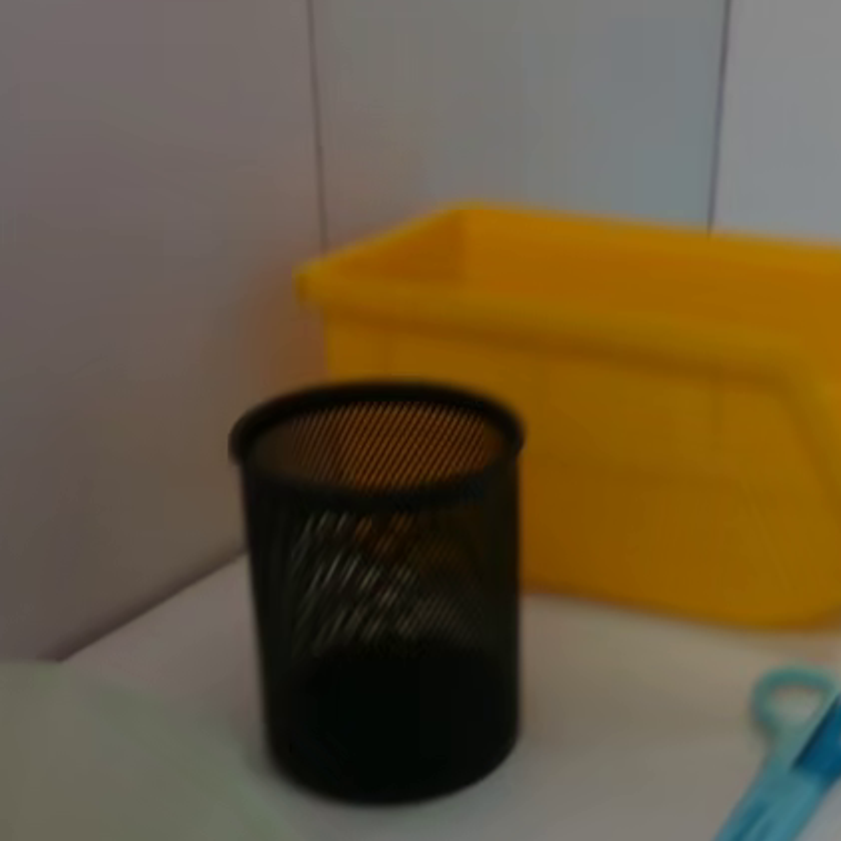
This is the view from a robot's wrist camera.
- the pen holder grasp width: 8 cm
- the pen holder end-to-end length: 13 cm
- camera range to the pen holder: 33 cm
